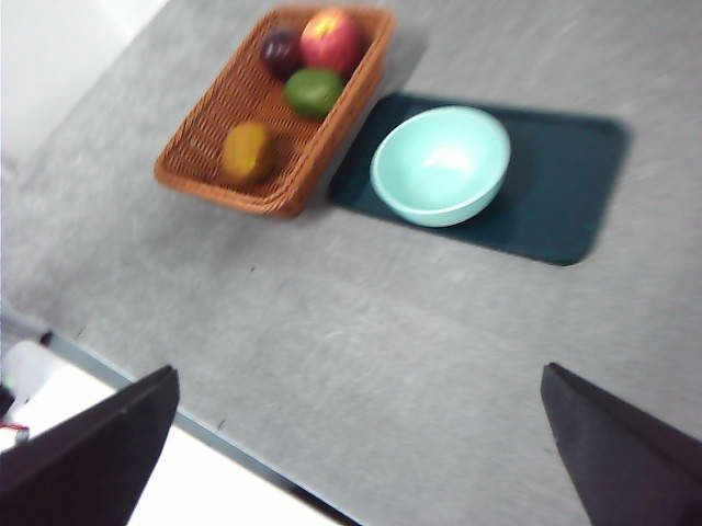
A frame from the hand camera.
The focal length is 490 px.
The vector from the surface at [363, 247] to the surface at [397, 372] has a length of 13.3 centimetres.
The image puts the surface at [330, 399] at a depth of 42.5 centimetres.
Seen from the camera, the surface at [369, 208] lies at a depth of 50.8 centimetres.
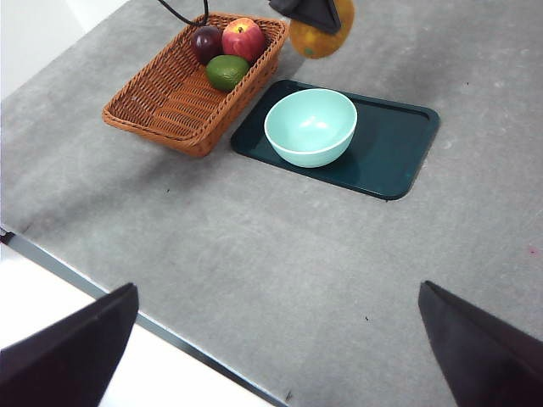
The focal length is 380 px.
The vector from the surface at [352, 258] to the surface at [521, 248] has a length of 17.6 centimetres.
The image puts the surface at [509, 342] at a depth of 8.4 centimetres.
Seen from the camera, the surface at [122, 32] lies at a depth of 83.0 centimetres.
